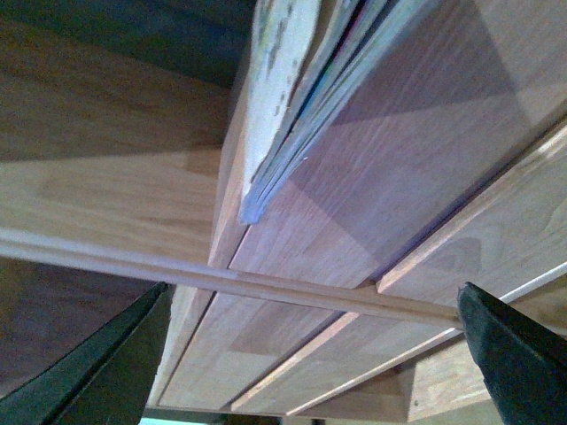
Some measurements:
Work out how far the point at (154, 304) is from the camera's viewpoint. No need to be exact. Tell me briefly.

9 cm from the camera.

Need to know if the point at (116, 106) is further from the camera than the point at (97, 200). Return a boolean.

True

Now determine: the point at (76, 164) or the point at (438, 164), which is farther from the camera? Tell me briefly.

The point at (76, 164) is deeper.

